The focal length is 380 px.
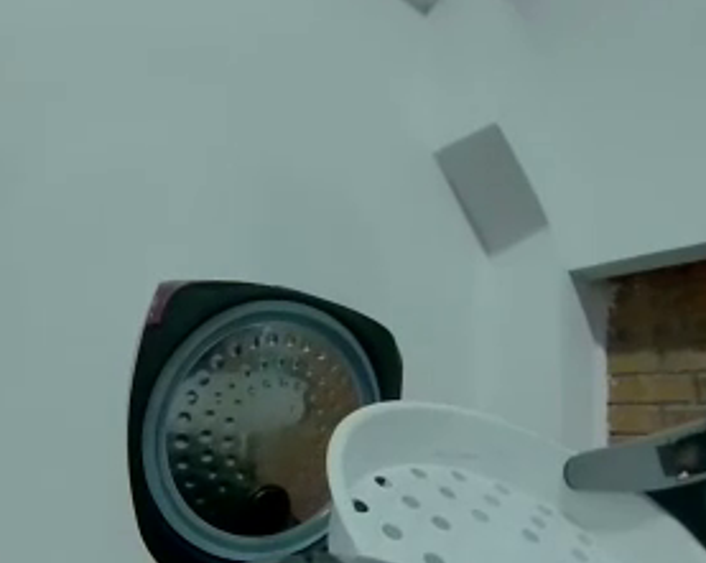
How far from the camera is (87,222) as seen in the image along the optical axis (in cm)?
36.0

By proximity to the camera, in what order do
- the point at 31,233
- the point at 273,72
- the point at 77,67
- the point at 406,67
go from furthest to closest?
the point at 406,67
the point at 273,72
the point at 77,67
the point at 31,233

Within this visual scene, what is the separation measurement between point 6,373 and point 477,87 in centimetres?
88.7

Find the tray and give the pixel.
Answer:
[516,526]

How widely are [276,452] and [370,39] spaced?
31.45 inches

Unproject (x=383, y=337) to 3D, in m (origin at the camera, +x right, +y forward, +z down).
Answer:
(0.030, 0.375, 0.054)

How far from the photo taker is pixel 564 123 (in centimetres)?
78.2

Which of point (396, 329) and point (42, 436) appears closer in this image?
point (42, 436)

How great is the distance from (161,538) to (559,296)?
2.340ft

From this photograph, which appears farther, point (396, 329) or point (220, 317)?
point (396, 329)

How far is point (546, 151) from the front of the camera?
2.448 feet

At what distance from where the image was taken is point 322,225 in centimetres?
55.7

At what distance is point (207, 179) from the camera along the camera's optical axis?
0.463 metres

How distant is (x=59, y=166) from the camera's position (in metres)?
0.354

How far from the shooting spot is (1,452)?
246 mm

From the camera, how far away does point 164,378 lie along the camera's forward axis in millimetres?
248

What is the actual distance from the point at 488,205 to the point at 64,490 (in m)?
0.813

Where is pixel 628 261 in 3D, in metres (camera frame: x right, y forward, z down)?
(0.494, 0.641, -0.057)
